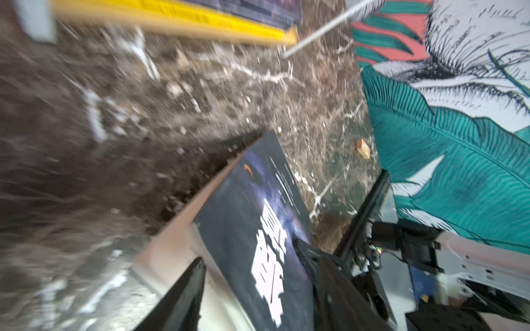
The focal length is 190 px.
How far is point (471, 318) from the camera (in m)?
0.21
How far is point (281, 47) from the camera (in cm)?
31.8
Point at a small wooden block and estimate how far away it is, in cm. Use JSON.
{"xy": [361, 147], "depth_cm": 50.6}
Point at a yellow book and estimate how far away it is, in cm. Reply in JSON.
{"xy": [177, 17], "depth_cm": 16.0}
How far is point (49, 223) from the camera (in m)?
0.13
